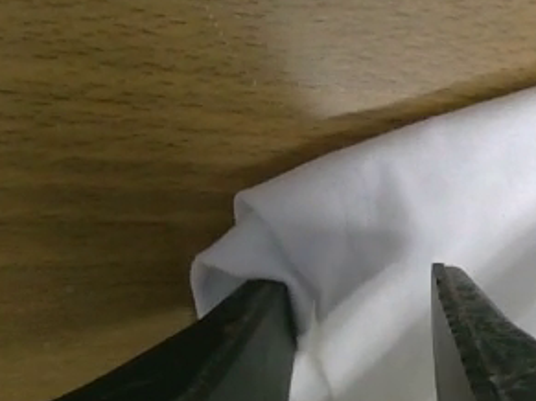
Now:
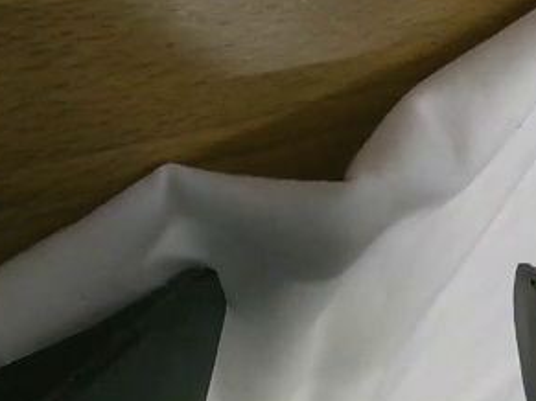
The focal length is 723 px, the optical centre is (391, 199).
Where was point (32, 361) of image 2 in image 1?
on the gripper
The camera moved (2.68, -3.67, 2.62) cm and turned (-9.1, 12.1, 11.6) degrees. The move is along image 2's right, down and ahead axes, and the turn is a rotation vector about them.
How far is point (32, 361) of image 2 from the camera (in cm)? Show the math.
Same point in image 1: it moves with the camera, so can't triangulate
Estimated depth ~ 9.4 cm
